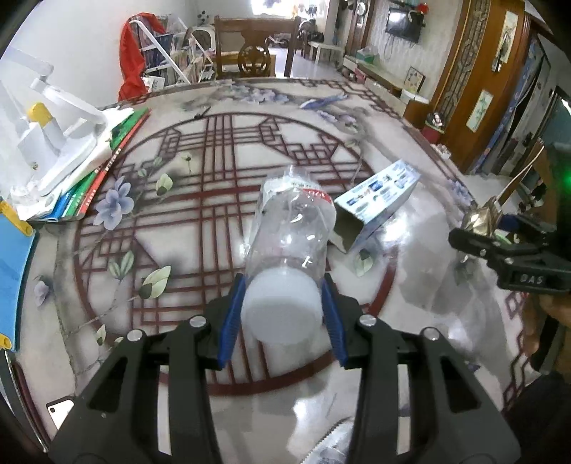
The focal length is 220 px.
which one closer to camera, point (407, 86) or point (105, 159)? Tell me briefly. Point (105, 159) is closest.
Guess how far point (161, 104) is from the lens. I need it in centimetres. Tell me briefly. Maybe 40.5 centimeters.
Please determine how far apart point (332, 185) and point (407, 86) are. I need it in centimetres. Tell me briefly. 300.6 centimeters
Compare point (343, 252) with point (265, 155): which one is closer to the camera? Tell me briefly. I'd say point (343, 252).
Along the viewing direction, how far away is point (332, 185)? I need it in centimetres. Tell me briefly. Maybe 27.8 centimeters.
